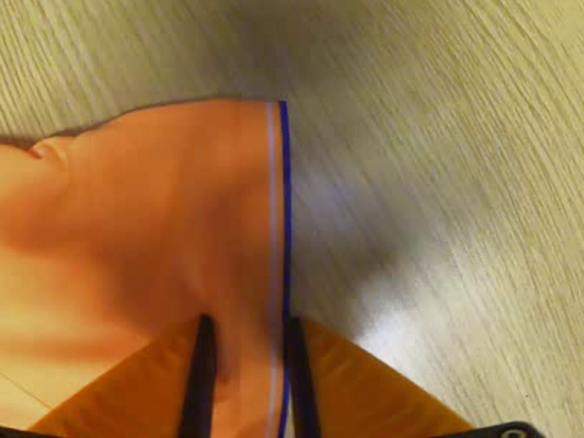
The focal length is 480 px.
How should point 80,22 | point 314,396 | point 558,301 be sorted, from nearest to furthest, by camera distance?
point 314,396 < point 80,22 < point 558,301

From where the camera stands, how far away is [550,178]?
5.79 inches

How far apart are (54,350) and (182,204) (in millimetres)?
76

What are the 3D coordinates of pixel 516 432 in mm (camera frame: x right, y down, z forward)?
(48, 54, 81)

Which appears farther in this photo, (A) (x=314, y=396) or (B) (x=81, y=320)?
(B) (x=81, y=320)

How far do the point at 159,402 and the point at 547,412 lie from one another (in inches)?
6.33

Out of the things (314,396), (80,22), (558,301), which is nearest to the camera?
(314,396)

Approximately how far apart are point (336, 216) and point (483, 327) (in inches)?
2.87

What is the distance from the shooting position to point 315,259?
0.485 ft

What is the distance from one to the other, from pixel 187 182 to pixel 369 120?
6.1 centimetres

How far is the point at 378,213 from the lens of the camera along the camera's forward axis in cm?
14.7

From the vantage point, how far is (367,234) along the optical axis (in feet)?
0.484

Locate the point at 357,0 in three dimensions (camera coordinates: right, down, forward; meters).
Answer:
(0.024, -0.080, 0.136)

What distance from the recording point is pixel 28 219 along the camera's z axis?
13.4 centimetres

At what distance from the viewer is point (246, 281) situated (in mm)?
142

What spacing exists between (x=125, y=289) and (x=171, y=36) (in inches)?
3.70

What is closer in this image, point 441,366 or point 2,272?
point 2,272

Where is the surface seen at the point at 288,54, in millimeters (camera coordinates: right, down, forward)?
(0, -59, 138)

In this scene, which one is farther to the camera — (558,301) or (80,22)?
(558,301)

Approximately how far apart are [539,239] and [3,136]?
0.193 m

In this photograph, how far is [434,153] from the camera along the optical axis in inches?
5.67

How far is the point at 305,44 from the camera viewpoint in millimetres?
138

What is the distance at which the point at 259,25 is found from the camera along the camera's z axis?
13.6 cm
